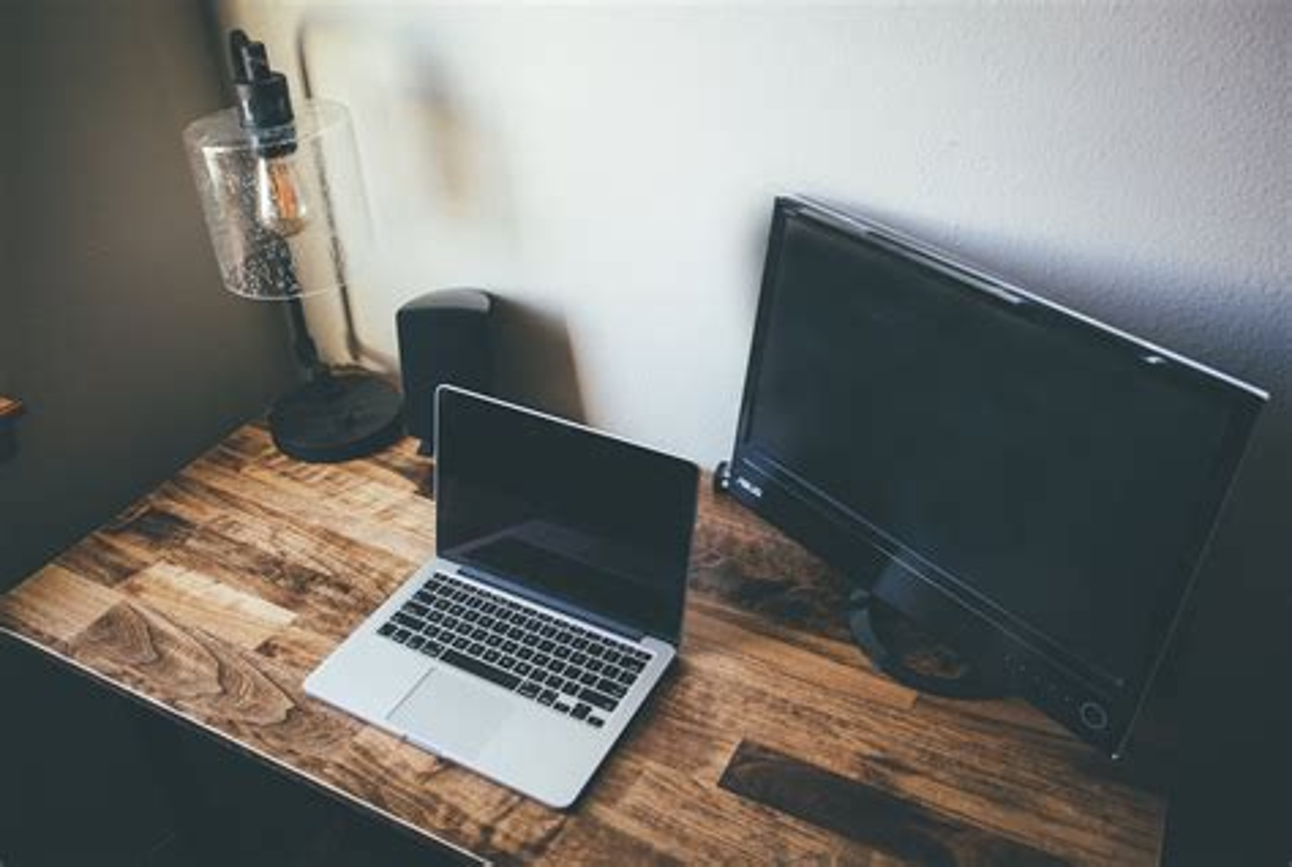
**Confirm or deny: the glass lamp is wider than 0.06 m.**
Yes

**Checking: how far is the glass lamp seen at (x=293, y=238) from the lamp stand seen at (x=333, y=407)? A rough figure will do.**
0.2 m

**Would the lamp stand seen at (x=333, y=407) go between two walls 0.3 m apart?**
Yes

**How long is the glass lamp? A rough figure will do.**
0.4 m

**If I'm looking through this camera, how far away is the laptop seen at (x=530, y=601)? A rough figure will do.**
1.4 m

